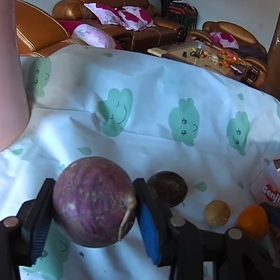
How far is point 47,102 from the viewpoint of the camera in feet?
0.786

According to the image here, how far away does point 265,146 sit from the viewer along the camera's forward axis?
29.4 cm

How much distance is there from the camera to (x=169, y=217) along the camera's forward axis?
3.38 inches

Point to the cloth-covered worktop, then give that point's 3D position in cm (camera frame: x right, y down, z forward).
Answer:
[133, 112], at (-0.8, -3.4, 25.0)

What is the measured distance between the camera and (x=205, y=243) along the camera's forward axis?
0.246ft

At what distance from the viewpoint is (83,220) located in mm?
82

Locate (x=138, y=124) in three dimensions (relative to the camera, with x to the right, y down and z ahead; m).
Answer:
(-0.002, -0.019, 0.253)

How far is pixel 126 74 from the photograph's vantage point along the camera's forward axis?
0.819ft

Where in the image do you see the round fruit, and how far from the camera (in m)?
(95, 202), 0.085 m

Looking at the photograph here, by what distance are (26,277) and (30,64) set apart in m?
0.260

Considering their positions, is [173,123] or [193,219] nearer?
[193,219]

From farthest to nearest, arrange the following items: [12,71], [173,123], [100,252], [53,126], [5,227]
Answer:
1. [173,123]
2. [53,126]
3. [12,71]
4. [100,252]
5. [5,227]

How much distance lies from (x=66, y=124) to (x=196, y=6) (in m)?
4.552

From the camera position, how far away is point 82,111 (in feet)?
0.745

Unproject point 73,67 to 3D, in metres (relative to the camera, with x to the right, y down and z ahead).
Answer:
(-0.083, -0.094, 0.237)

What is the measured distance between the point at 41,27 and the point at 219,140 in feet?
3.264

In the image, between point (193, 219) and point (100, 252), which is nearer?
point (100, 252)

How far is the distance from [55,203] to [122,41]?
2.159 metres

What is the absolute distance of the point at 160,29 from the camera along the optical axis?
2776 mm
